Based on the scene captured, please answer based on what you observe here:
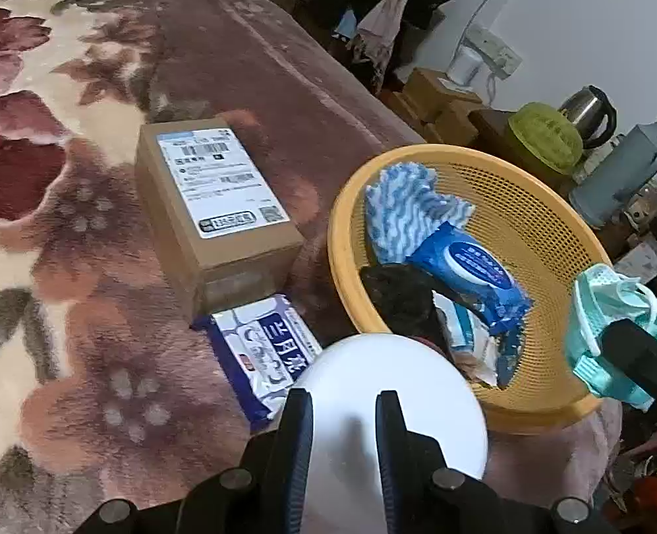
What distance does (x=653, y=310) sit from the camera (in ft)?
0.403

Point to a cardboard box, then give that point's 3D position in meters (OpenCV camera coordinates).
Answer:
(219,211), at (-0.082, -0.042, 0.295)

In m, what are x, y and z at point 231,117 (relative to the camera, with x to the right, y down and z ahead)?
(-0.119, -0.184, 0.464)

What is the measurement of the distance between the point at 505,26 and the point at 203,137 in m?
1.478

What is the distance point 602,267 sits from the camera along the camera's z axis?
142 millimetres

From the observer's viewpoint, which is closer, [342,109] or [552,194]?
[552,194]

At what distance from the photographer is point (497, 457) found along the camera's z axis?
11.85 inches

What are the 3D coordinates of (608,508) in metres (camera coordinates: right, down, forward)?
(0.903, 0.763, 0.904)

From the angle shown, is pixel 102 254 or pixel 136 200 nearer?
pixel 102 254

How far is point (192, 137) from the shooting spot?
1.112ft

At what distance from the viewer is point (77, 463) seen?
0.215 meters

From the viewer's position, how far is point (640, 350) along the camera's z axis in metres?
0.117

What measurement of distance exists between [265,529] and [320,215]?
36.5 cm

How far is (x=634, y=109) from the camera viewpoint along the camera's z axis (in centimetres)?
100.6

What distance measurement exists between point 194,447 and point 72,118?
38.7 centimetres

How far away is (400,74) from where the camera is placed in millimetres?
1695

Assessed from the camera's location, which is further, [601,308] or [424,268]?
[424,268]

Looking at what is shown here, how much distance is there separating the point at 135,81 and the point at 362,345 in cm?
47.2
